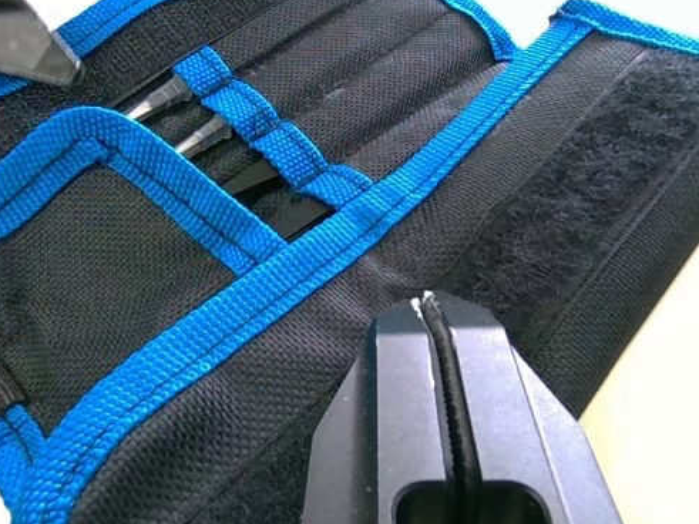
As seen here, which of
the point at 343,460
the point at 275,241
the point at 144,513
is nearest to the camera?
the point at 343,460

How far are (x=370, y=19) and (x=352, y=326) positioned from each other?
0.311 feet

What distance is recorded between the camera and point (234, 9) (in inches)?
6.13

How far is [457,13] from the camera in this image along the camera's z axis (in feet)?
0.517

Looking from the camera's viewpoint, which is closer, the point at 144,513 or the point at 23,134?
the point at 144,513

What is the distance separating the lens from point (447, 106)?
14.0 cm

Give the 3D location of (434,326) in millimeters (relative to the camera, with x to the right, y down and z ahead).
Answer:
(12, 9, 78)

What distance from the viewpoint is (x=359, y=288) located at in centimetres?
10.9

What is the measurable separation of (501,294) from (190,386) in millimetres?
60

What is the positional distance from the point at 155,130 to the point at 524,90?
90 mm

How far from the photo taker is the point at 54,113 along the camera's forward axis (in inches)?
5.39

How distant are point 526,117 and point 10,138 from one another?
0.395 ft

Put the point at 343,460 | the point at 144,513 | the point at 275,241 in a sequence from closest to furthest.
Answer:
the point at 343,460, the point at 144,513, the point at 275,241

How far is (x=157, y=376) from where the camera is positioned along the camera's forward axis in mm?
98

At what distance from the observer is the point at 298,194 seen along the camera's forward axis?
5.09 inches

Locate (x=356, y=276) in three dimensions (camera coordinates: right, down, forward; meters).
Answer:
(0.001, 0.003, 0.111)

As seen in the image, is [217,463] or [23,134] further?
[23,134]

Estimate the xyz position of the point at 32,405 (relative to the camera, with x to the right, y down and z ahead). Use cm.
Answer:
(-6.1, 2.8, 10.9)

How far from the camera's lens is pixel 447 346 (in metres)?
0.073

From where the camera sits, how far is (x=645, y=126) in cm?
12.3

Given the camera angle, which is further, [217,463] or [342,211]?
[342,211]

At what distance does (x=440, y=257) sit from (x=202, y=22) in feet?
0.312

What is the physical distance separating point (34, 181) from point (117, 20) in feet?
0.170
